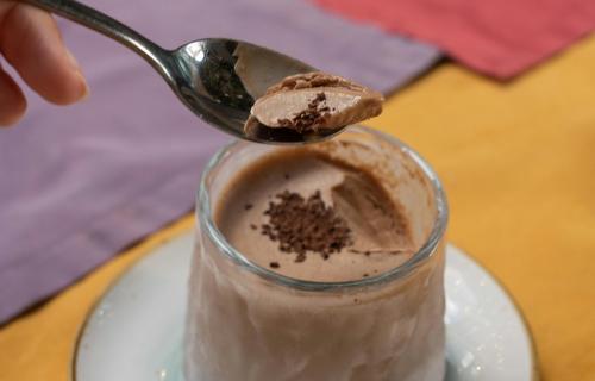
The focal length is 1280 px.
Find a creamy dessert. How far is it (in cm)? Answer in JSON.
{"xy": [313, 218], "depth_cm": 37.4}
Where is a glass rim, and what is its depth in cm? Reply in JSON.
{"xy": [329, 286], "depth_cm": 33.1}
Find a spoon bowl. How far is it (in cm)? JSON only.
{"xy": [232, 85], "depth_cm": 36.4}
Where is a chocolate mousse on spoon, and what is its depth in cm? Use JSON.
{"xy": [311, 107], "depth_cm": 34.8}
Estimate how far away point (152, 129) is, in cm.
49.3
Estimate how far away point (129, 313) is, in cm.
38.7
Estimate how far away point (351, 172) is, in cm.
39.8
